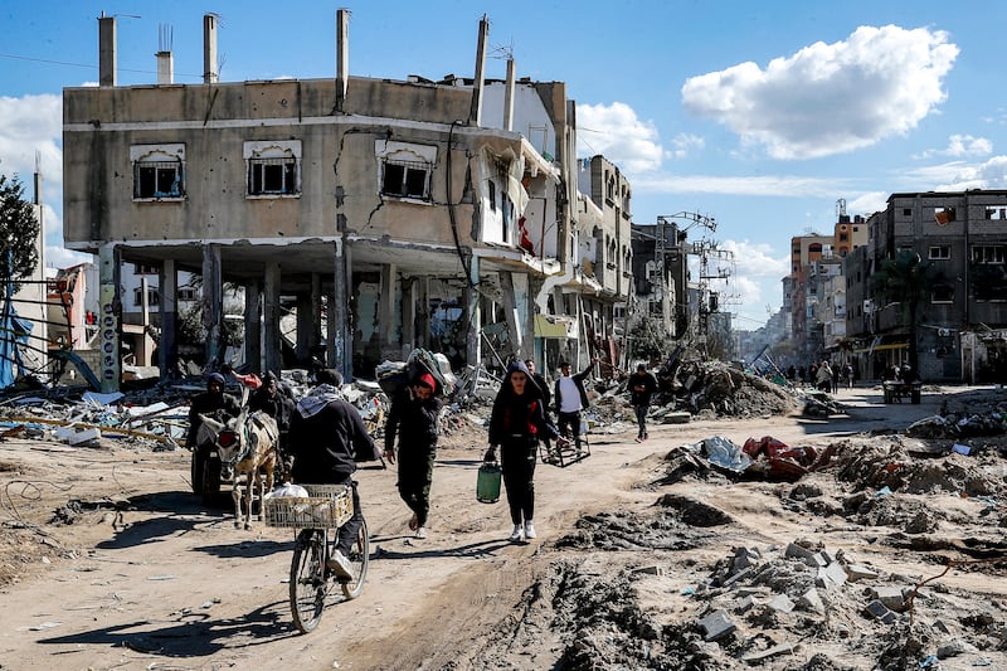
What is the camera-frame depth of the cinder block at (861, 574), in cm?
746.5
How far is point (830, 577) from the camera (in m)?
7.11
